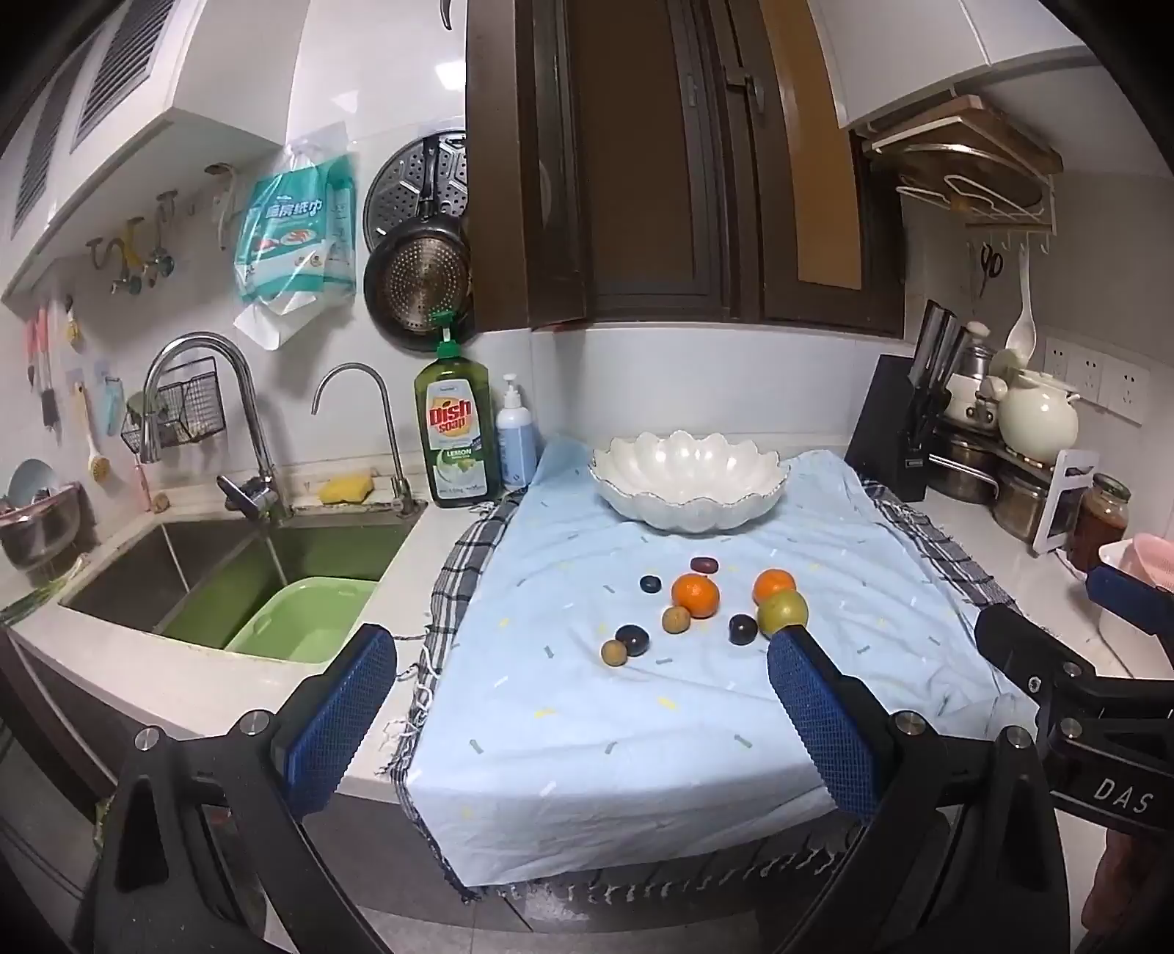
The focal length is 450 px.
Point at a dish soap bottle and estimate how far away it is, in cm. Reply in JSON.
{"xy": [454, 405], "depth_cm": 62.5}
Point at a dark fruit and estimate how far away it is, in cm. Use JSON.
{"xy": [743, 627], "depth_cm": 37.8}
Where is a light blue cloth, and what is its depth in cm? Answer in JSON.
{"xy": [552, 759], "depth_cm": 28.0}
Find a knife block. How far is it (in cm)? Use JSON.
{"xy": [882, 452], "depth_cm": 63.5}
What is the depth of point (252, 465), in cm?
77.0
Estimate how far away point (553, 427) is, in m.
0.764
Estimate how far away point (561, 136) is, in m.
0.523
